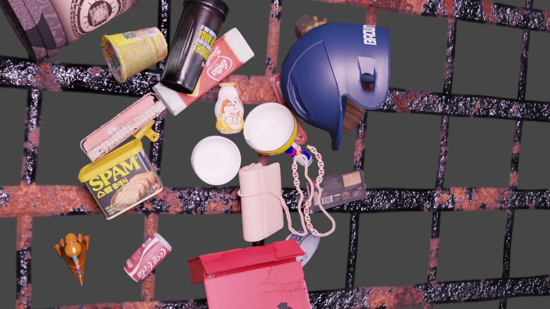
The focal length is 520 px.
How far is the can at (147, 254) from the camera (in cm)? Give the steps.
Edges: (165, 239), (129, 276)
Physical size ≈ 10.8 cm
Size in the image = √((165 − 129)² + (276 − 239)²) = 52 px
Depth = focal length × physical size ÷ size in the image = 520 × 10.8 ÷ 52 = 108.0 cm
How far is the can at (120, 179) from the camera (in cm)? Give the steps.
Edges: (78, 179), (142, 143)
Physical size ≈ 14.6 cm
Size in the image = √((142 − 78)² + (179 − 143)²) = 73 px
Depth = focal length × physical size ÷ size in the image = 520 × 14.6 ÷ 73 = 104.0 cm
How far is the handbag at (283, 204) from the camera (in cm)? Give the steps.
Edges: (242, 221), (335, 221)
Physical size ≈ 19.7 cm
Size in the image = 335 − 242 = 93 px
Depth = focal length × physical size ÷ size in the image = 520 × 19.7 ÷ 93 = 110.2 cm
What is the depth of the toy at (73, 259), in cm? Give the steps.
Edges: (81, 234), (81, 285)
Physical size ≈ 10.0 cm
Size in the image = 285 − 234 = 51 px
Depth = focal length × physical size ÷ size in the image = 520 × 10.0 ÷ 51 = 102.0 cm
